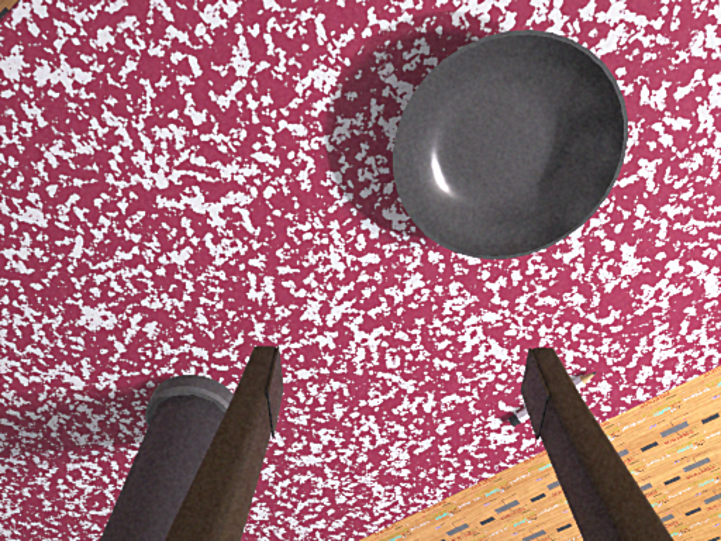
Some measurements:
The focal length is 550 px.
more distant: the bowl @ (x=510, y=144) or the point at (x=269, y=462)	point at (x=269, y=462)
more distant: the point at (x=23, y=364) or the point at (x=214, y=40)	point at (x=23, y=364)
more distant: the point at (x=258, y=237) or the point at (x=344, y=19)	point at (x=258, y=237)
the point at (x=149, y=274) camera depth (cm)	48.4
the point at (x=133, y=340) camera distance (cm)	51.9
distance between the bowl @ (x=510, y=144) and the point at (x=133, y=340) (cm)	37.9
